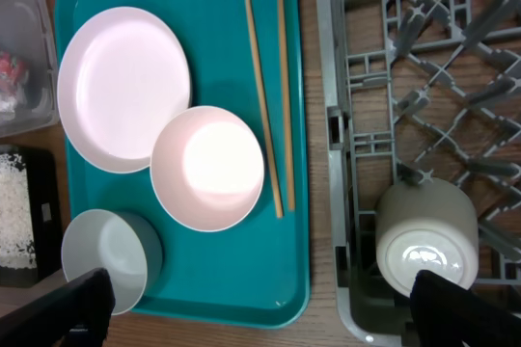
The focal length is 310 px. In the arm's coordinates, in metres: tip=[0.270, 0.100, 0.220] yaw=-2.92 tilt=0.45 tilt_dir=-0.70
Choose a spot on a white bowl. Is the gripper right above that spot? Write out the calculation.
White bowl: at (110, 241)
Spot straight below the gripper: (325, 190)
Gap right in the image ≈ -0.265 m
Gap up in the image ≈ -0.076 m
Image right, in the arm's axes = (cos(yaw), sin(yaw)) = (cos(-2.92), sin(-2.92)) = (-0.976, -0.220)
Image up, in the arm's axes = (-sin(yaw), cos(yaw)) = (0.220, -0.976)
Move = gap right · image right + gap up · image up = -0.265 · (-0.976, -0.220) + (-0.076) · (0.220, -0.976) = (0.242, 0.132) m
Target = tip + move = (0.270, 0.100) + (0.242, 0.132) = (0.512, 0.232) m
Length of the move = √(0.242² + 0.132²) = 0.276 m
Lined up (within 0.02 m)? 0.276 ≥ 0.02, so no
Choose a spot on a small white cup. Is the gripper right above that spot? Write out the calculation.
Small white cup: at (427, 222)
Spot straight below the gripper: (325, 190)
Gap right in the image ≈ 0.069 m
Gap up in the image ≈ -0.001 m
Image right, in the arm's axes = (cos(yaw), sin(yaw)) = (cos(-2.92), sin(-2.92)) = (-0.976, -0.220)
Image up, in the arm's axes = (-sin(yaw), cos(yaw)) = (0.220, -0.976)
Move = gap right · image right + gap up · image up = 0.069 · (-0.976, -0.220) + (-0.001) · (0.220, -0.976) = (-0.068, -0.014) m
Target = tip + move = (0.270, 0.100) + (-0.068, -0.014) = (0.202, 0.086) m
Length of the move = √((-0.068)² + (-0.014)²) = 0.069 m
Lined up (within 0.02 m)? 0.069 ≥ 0.02, so no
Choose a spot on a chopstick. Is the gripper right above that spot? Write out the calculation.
Chopstick: at (277, 205)
Spot straight below the gripper: (325, 190)
Gap right in the image ≈ -0.048 m
Gap up in the image ≈ -0.016 m
Image right, in the arm's axes = (cos(yaw), sin(yaw)) = (cos(-2.92), sin(-2.92)) = (-0.976, -0.220)
Image up, in the arm's axes = (-sin(yaw), cos(yaw)) = (0.220, -0.976)
Move = gap right · image right + gap up · image up = -0.048 · (-0.976, -0.220) + (-0.016) · (0.220, -0.976) = (0.043, 0.026) m
Target = tip + move = (0.270, 0.100) + (0.043, 0.026) = (0.313, 0.126) m
Length of the move = √(0.043² + 0.026²) = 0.050 m
Lined up (within 0.02 m)? 0.050 ≥ 0.02, so no
